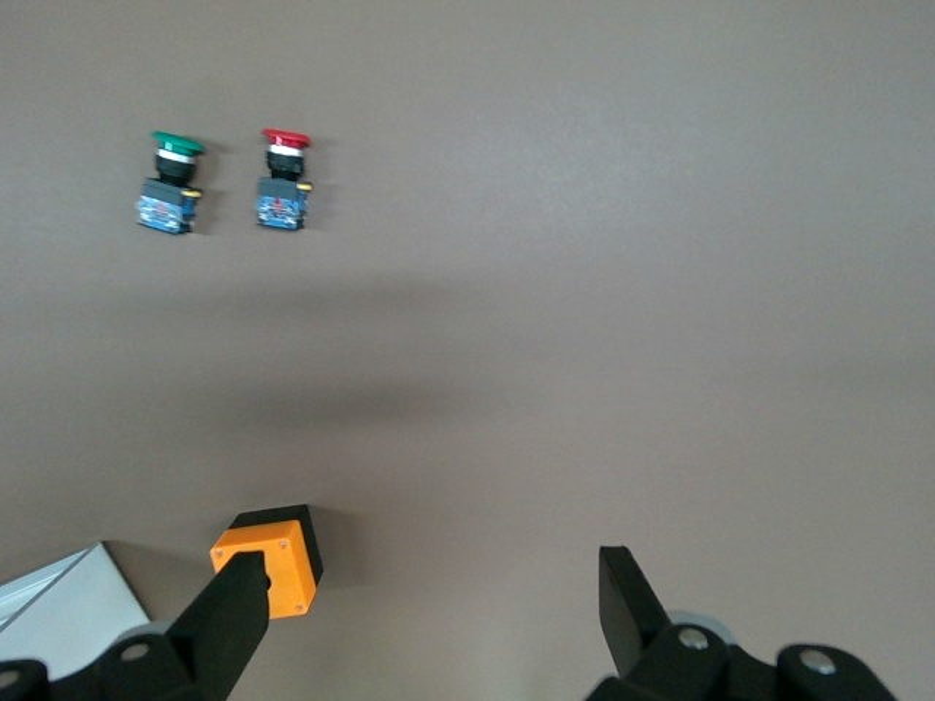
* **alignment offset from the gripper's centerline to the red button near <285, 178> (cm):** left 13.9, then up 16.7
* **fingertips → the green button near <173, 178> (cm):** 43.3
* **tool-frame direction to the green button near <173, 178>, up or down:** up
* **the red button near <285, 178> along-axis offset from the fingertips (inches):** 12.8
